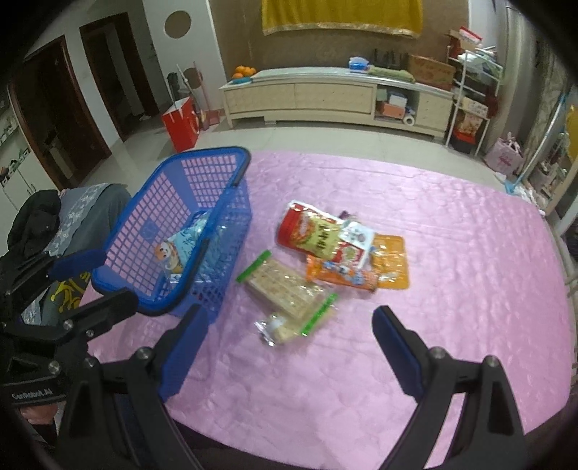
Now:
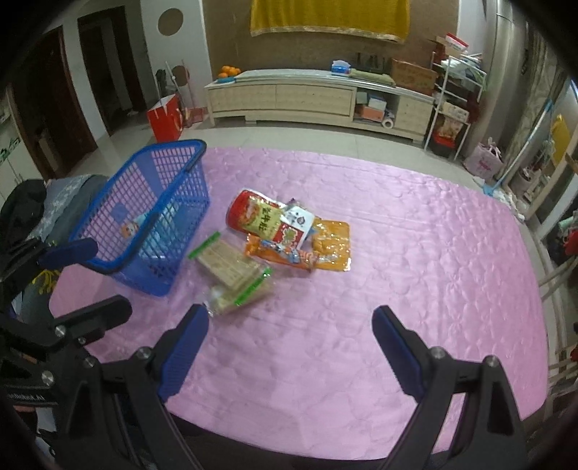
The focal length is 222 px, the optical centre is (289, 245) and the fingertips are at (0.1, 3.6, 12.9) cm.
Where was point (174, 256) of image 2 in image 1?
[220, 279]
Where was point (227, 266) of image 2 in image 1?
[285, 292]
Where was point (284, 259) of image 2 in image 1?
[347, 281]
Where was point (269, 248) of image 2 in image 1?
[333, 270]
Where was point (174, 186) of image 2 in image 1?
[223, 204]
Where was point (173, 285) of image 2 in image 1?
[221, 311]
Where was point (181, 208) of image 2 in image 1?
[228, 226]
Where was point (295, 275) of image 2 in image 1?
[357, 296]
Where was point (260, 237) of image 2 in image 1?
[320, 258]
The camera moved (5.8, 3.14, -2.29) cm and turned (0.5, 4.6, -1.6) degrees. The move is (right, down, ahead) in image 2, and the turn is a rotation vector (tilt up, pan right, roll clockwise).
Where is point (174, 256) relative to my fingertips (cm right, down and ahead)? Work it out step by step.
Match in image 1: (220, 279)
Lens distortion: too large to triangulate
Depth by eye: about 30.1 cm
Right of the camera: about -17.3 cm
Down from the camera: about 1.6 cm
Offset = (right, down, depth) - fingertips = (-17.3, 1.6, 30.1) - (0.1, 3.6, 12.9) = (-17.4, -2.0, 17.2) cm
Would the fingertips close on that exact spot? no
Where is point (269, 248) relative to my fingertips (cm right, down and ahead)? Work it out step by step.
Match in image 1: (333, 270)
Lens distortion: small
Corrected for the turn = (333, 270) rotated by (-0.5, -4.6, 1.6) degrees = (314, 273)
Parallax in x = 314 - 269 = 45 px
Pixels from centre = 314 - 289 = 25 px
Depth = (focal length * move right - pixels from centre * move ahead) / parallax = (222 * 5.8 - 25 * (-2.29)) / 45 = (1287.6 - (-57.25)) / 45 = 1344.85 / 45 = 29.9 cm
Right of the camera = (x - centre x) * depth / focal length = (269 - 289) * 29.9 / 222 = -2.7 cm
Down from the camera = (y - centre y) * depth / focal length = (248 - 245) * 29.9 / 222 = 0.4 cm
Offset = (right, down, depth) - fingertips = (-2.7, 0.4, 29.9) - (0.1, 3.6, 12.9) = (-2.8, -3.2, 17.0) cm
Would the fingertips close on that exact spot? no
